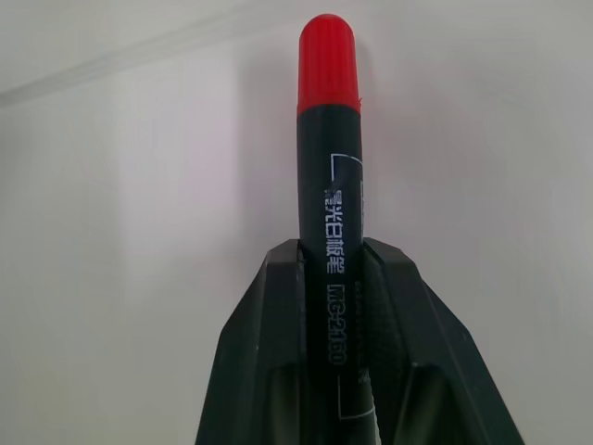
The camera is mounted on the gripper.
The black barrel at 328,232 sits 8.5 cm from the camera.
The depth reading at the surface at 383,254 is 7.8 cm.
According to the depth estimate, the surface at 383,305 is 6.8 cm from the camera.
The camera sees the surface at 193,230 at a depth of 11.5 cm.
